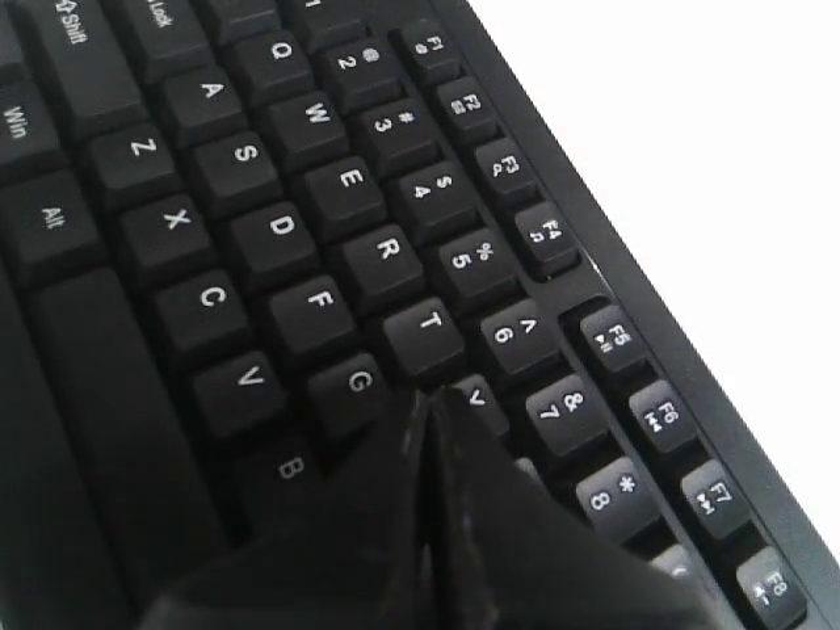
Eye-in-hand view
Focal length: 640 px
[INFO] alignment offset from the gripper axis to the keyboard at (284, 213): left by 31 millimetres and up by 39 millimetres
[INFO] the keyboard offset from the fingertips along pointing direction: 38 millimetres
